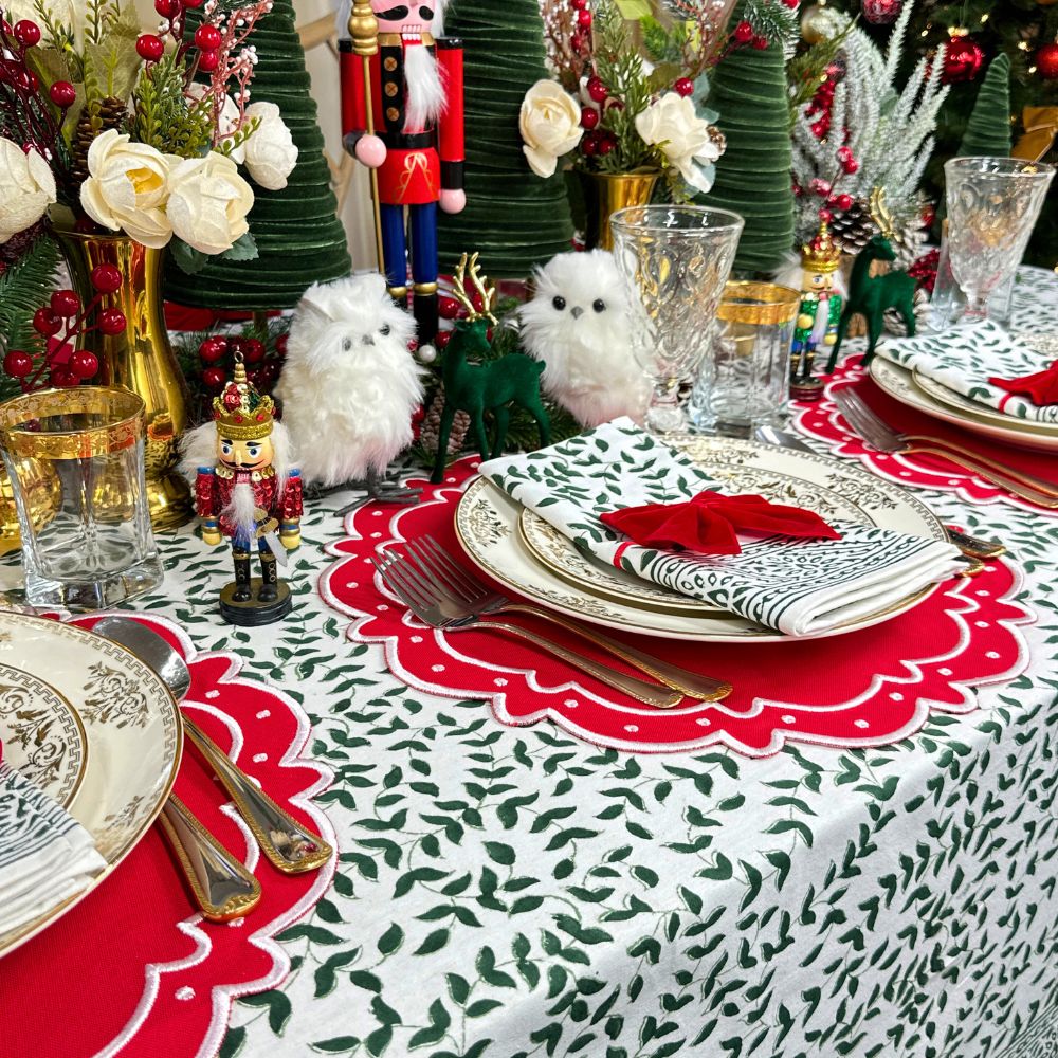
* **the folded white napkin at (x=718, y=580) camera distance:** 0.83 m.
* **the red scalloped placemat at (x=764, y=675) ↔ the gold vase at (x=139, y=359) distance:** 0.42 m.
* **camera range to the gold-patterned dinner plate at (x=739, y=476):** 1.01 m.
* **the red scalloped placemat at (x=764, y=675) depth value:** 0.83 m.
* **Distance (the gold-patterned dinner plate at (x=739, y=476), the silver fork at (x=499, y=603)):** 0.22 m.
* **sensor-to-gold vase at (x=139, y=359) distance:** 0.96 m.
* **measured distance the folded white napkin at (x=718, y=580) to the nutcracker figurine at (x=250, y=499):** 0.25 m.
